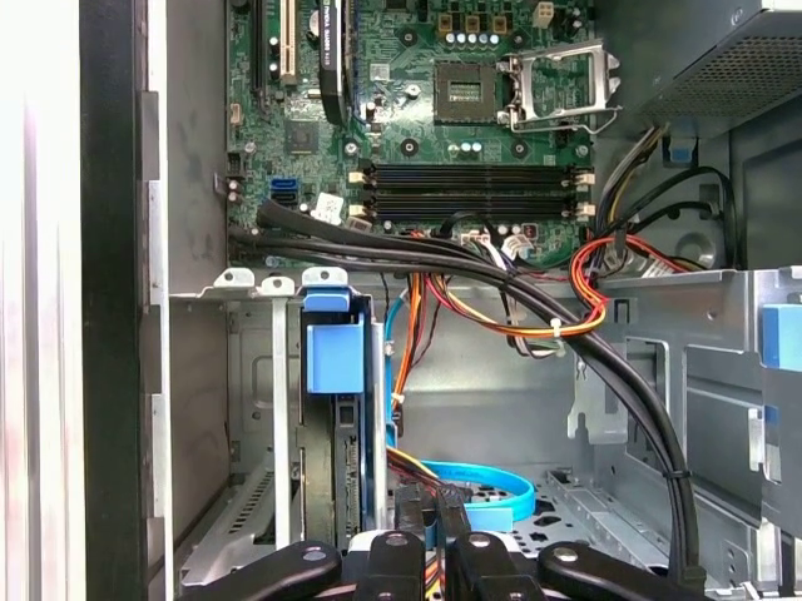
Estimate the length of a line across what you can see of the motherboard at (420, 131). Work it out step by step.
Real span ~ 24.2 cm
Edges: (228, 129), (589, 134)
Span in pixels = sqrt((589 - 228)**2 + (134 - 129)**2) = 361 px
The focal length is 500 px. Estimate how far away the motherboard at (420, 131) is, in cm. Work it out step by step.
Distance from the camera = focal length * real span / span in pixels = 500 * 24.2 / 361 = 33.5 cm
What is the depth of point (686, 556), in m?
0.21
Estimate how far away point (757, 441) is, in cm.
18.8
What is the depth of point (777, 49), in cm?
22.9
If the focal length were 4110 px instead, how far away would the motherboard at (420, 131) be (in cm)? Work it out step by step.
Distance from the camera = focal length * real span / span in pixels = 4110 * 24.2 / 361 = 275.5 cm
